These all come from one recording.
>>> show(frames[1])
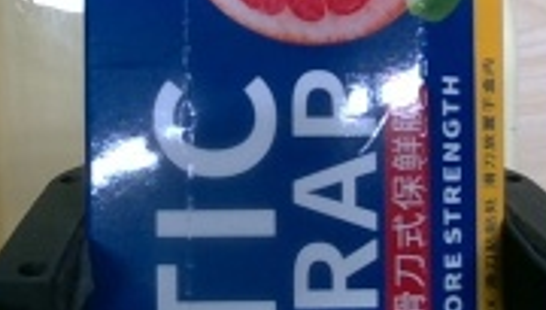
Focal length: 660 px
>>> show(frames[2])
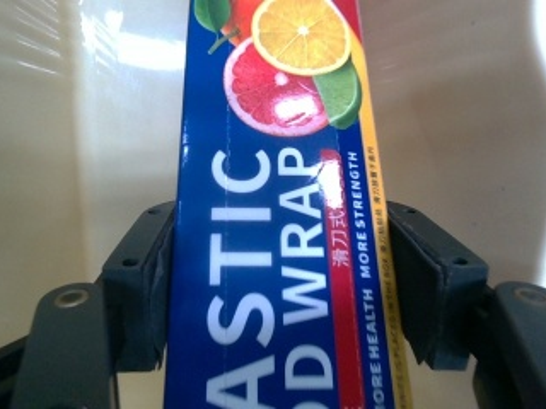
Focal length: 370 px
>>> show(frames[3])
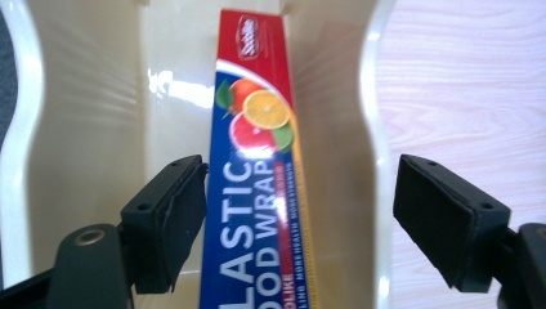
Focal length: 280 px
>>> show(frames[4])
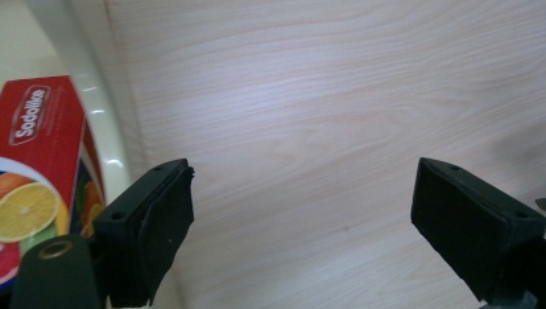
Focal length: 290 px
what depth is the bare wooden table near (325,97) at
301 mm
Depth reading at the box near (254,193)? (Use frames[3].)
146 mm
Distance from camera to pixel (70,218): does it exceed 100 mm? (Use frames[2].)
Yes
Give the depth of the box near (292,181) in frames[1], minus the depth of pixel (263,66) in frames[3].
-109 mm
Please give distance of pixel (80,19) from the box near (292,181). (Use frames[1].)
231 mm
